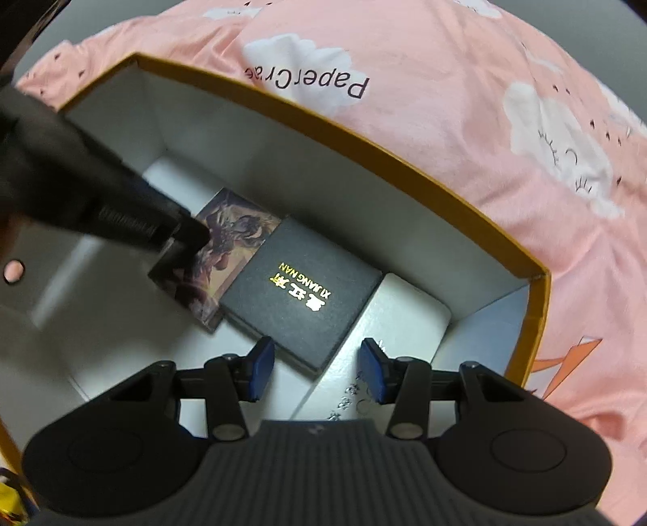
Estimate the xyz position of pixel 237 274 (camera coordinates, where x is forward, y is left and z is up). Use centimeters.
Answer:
(17.9, 5.4, -0.2)

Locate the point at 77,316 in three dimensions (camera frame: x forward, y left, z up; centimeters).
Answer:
(17.0, 18.8, -3.4)

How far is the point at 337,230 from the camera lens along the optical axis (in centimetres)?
19.1

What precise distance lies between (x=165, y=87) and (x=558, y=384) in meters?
0.343

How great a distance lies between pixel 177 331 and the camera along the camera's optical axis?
18.0cm

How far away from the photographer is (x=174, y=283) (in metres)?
0.174

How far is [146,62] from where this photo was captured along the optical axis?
14.7 cm

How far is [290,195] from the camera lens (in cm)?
19.1

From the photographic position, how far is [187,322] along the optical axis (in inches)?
7.20

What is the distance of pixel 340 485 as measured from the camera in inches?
1.62

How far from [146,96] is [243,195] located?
11.9 cm

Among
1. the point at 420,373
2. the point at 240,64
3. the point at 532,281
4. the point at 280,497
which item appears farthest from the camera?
the point at 240,64

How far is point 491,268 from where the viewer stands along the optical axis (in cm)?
13.8

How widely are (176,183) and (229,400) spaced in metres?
0.209

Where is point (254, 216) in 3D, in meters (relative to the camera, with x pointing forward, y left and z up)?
(0.194, 0.047, 0.036)

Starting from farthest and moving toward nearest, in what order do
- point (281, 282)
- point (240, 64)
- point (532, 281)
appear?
point (240, 64) → point (281, 282) → point (532, 281)

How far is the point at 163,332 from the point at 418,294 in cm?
16.7

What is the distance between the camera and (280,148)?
16.1cm

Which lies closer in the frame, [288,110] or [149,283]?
[288,110]

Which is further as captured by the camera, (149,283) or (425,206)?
(149,283)

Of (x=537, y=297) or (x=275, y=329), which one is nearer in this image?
(x=537, y=297)

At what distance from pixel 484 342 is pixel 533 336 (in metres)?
0.037

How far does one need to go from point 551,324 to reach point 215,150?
26.6cm
